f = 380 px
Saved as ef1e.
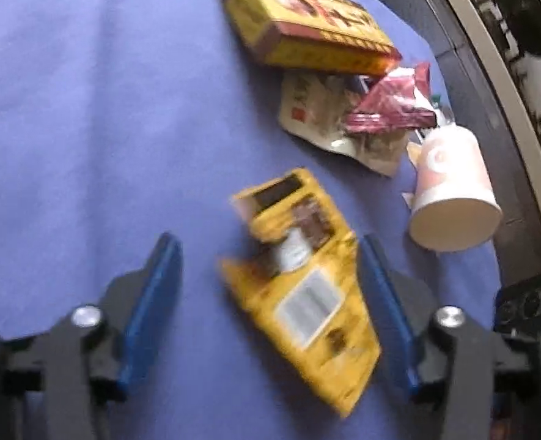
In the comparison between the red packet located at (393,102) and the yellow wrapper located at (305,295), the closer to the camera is the yellow wrapper.
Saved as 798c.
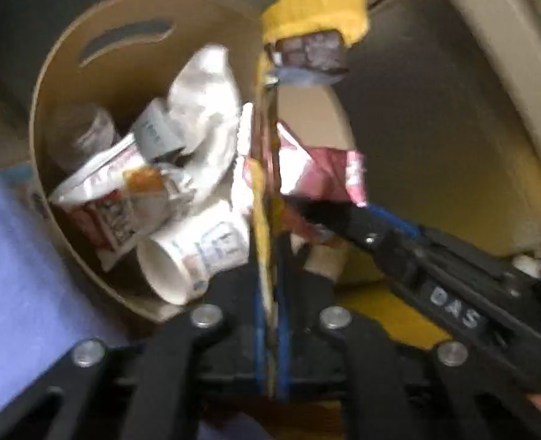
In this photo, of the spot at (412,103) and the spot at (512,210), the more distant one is the spot at (512,210).
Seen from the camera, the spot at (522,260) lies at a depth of 17 inches.
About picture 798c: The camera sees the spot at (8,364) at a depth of 3 inches.
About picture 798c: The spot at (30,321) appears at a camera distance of 3 inches.
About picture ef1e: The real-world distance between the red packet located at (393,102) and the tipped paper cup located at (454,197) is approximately 3 inches.
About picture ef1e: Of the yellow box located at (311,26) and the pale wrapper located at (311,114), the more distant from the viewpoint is the pale wrapper.
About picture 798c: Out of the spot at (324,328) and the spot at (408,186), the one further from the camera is the spot at (408,186).
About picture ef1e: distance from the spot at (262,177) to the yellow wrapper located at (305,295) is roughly 2 inches
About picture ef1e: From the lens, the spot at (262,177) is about 7 inches away.
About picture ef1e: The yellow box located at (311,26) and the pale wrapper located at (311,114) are 2 inches apart.
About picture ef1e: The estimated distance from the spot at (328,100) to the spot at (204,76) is 3 inches.
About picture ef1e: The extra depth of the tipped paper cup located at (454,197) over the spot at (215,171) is 3 inches.
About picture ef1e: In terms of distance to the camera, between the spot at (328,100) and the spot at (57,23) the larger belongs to the spot at (328,100).
